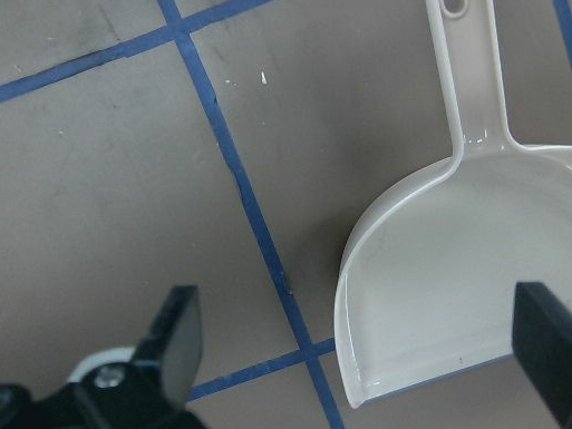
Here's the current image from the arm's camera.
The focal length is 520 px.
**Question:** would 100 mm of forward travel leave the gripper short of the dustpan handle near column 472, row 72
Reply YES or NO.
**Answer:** YES

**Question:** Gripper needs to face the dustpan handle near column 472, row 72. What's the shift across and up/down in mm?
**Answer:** 66 mm to the right, then 60 mm up

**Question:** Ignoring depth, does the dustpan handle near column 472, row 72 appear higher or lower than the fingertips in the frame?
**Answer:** higher

